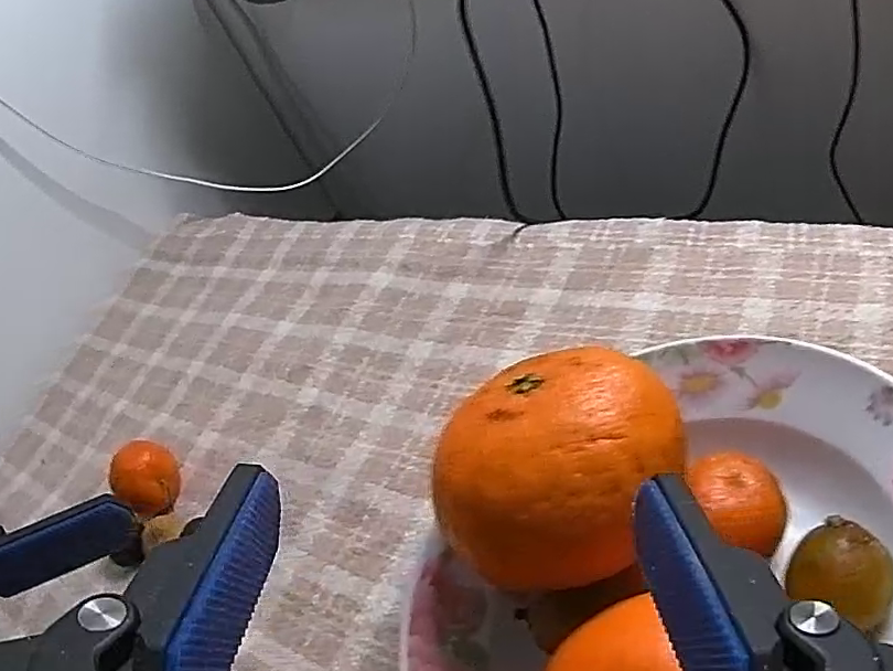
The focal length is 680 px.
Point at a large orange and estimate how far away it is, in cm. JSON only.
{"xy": [547, 455], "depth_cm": 15.8}
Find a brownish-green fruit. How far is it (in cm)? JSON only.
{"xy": [841, 564], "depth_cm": 15.2}
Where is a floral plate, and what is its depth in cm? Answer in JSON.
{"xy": [853, 445], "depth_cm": 18.4}
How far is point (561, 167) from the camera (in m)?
0.51
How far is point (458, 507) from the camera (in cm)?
16.9
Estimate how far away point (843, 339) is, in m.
0.24
